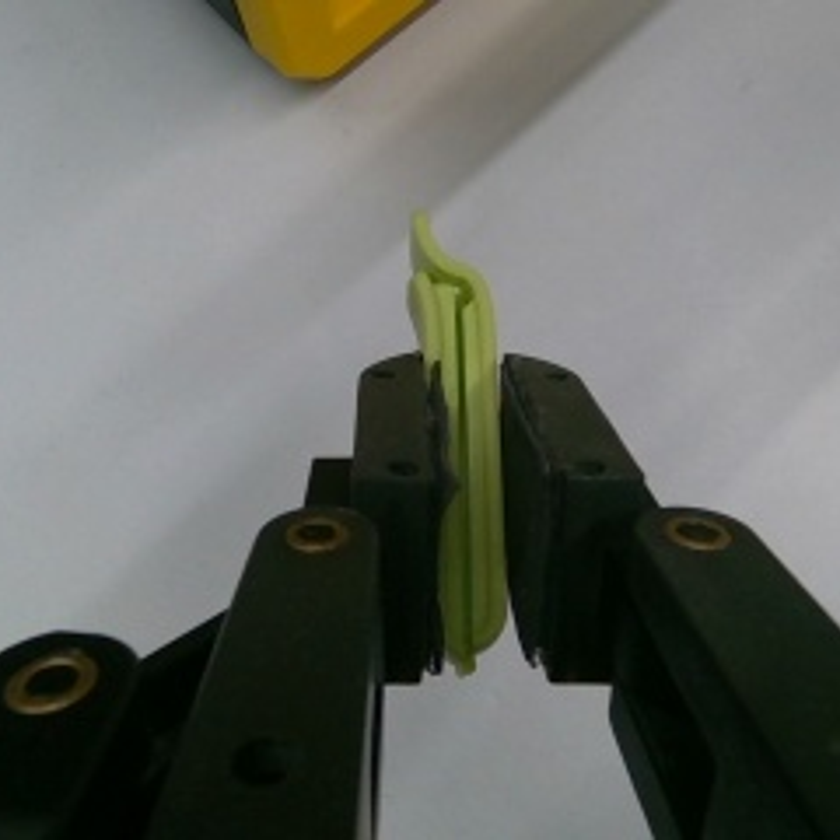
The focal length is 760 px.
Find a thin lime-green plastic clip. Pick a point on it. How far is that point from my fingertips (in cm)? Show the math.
Where the fingertips would meet: pixel (481, 433), depth ~ 11.2 cm
Thin lime-green plastic clip: pixel (453, 306), depth ~ 9.4 cm
Forward = object depth - fingertip depth = 9.4 - 11.2 = -1.8 cm
Right of the fingertips ~ -0.5 cm
Down from the fingertips ~ -1.6 cm
Distance = sqrt(forward**2 + right**2 + down**2) = sqrt((-1.8)**2 + (-0.5)**2 + (-1.6)**2) = 2.5 cm
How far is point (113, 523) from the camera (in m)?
0.190
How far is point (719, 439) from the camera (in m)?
0.185
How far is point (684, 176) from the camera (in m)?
0.203
